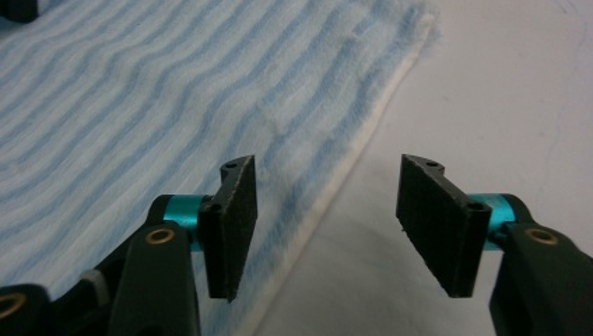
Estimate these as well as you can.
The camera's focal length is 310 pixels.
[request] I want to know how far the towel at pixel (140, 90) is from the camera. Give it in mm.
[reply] 162 mm
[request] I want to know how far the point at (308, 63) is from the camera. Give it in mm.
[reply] 156 mm
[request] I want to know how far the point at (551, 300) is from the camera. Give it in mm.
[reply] 50 mm
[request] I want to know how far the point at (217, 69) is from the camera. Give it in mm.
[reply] 162 mm
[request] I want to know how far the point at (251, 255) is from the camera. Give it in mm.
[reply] 115 mm
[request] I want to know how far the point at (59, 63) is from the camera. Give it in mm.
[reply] 180 mm
